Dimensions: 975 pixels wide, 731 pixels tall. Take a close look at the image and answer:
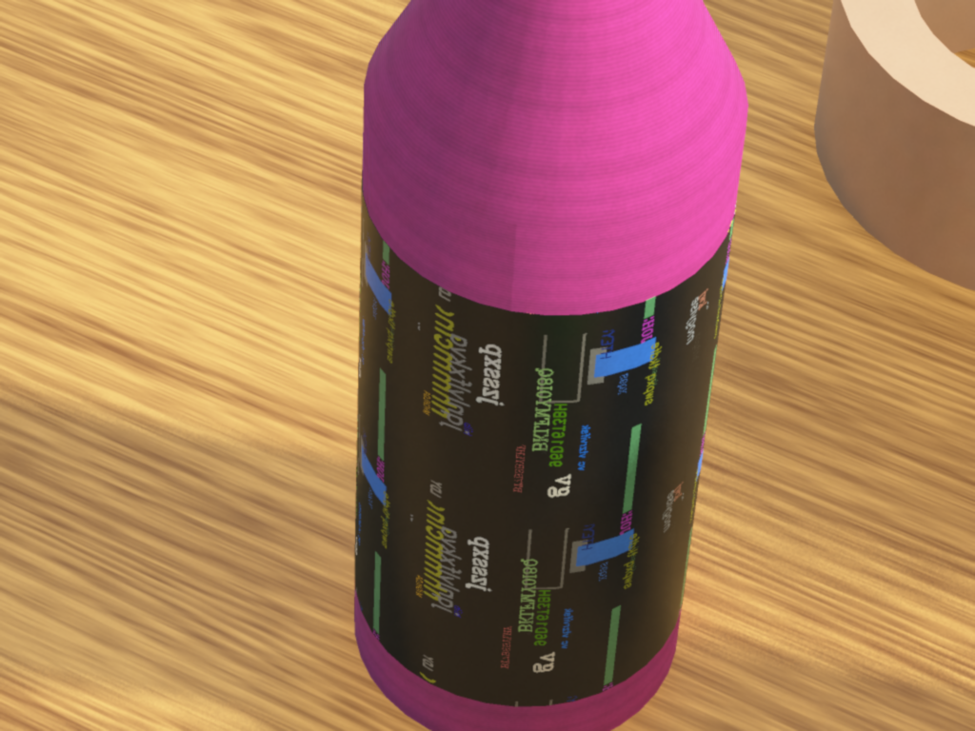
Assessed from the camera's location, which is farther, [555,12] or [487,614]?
[487,614]

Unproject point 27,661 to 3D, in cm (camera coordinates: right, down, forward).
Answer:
(-9.5, 6.1, 66.0)

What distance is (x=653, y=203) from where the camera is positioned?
545mm

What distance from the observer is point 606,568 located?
61.2 cm

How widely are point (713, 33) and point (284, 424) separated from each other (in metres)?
0.187

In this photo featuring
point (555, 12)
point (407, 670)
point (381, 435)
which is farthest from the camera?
point (407, 670)

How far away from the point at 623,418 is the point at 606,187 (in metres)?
0.057

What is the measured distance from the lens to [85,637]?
2.181 ft

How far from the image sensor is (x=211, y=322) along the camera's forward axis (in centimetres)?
72.9

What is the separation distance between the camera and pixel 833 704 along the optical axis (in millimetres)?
661

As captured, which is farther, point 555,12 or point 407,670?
point 407,670

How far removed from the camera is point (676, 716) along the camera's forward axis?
657 millimetres

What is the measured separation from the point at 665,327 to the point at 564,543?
54mm

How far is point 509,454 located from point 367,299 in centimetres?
3.9

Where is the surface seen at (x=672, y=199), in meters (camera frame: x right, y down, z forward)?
(0.032, -0.028, 0.547)

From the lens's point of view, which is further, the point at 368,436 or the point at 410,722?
the point at 410,722

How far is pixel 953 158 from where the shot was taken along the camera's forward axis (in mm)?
723

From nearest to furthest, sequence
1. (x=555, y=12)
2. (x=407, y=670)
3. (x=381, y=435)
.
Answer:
1. (x=555, y=12)
2. (x=381, y=435)
3. (x=407, y=670)

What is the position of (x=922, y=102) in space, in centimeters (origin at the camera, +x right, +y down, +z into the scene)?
(9.7, -5.9, 72.0)

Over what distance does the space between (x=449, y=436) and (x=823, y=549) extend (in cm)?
13.2

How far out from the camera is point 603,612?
622 millimetres

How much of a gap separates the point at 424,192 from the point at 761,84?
10.23 inches

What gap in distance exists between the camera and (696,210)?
0.554m
